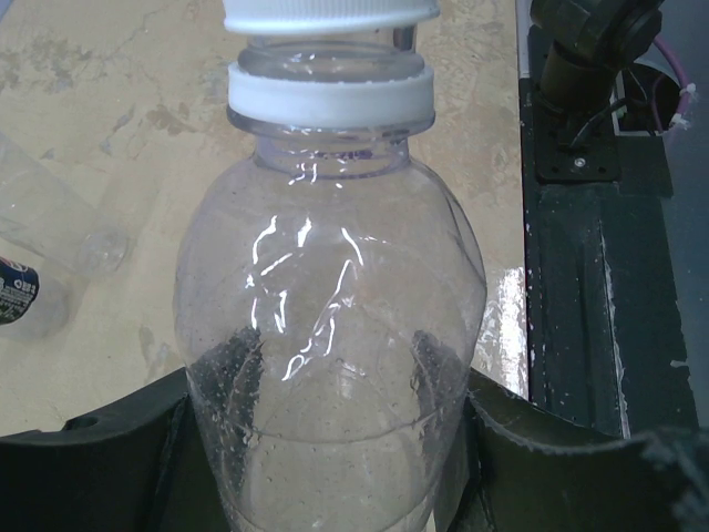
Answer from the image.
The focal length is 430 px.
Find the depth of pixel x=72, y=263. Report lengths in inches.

The camera is 15.4 in from pixel x=72, y=263.

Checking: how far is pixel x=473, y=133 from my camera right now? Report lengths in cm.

I'd say 42.8 cm.

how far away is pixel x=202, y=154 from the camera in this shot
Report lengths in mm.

About 461 mm from the camera.

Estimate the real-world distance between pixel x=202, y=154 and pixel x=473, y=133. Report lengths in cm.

roughly 28.5 cm

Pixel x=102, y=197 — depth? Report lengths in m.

0.456 m from the camera.

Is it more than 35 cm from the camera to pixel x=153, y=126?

yes

